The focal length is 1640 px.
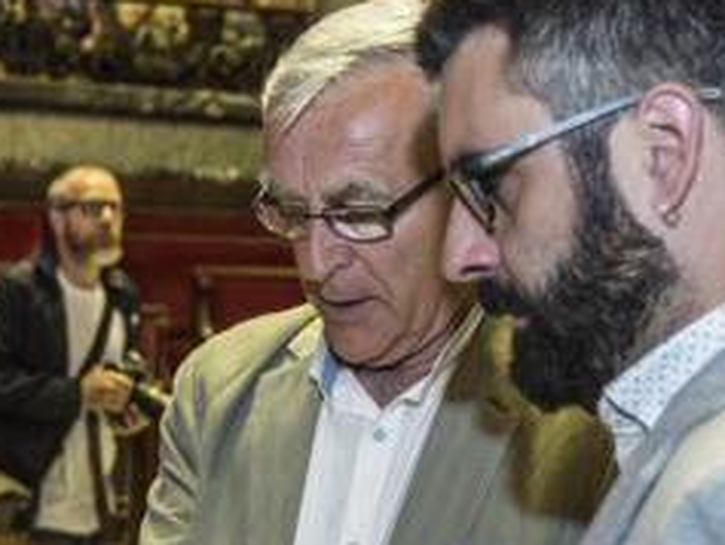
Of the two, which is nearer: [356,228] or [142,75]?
[356,228]

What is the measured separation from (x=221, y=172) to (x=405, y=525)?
34.2ft

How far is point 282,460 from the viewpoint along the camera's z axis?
1847 millimetres

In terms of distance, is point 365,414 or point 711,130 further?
point 365,414

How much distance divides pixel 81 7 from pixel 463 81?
11.2 m

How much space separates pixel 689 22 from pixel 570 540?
74 cm

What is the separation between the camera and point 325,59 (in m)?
1.83

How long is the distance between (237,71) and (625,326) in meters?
11.6

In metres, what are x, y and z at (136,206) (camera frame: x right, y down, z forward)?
(-1.64, -0.47, 11.88)

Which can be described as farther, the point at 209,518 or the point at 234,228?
the point at 234,228

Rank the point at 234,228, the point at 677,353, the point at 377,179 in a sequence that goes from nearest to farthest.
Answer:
1. the point at 677,353
2. the point at 377,179
3. the point at 234,228

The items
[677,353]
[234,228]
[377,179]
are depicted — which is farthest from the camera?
[234,228]

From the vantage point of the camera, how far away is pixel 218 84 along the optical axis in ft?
41.1

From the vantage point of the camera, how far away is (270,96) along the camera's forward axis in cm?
188

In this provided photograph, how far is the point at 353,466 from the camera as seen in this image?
73.1 inches

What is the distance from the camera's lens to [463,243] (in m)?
1.29

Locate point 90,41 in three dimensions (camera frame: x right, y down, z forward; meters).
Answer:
(-1.98, -1.68, 12.03)

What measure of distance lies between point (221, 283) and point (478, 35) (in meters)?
7.34

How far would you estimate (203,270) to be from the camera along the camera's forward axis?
838 centimetres

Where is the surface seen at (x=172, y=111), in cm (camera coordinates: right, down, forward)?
(-136, -115, 1186)

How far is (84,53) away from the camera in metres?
12.0

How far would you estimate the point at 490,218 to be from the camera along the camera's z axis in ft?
4.05

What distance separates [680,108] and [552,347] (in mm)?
197
